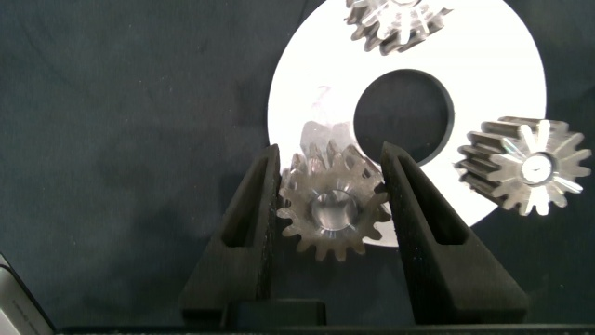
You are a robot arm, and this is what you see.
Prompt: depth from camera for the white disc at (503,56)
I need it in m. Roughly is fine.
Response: 0.15 m

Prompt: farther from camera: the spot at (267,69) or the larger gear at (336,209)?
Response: the spot at (267,69)

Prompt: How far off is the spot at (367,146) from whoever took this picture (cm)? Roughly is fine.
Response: 16 cm

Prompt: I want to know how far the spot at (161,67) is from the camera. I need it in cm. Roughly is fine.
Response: 16 cm

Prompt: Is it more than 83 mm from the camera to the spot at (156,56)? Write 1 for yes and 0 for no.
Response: 1

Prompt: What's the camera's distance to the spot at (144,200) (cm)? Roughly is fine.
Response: 18 cm

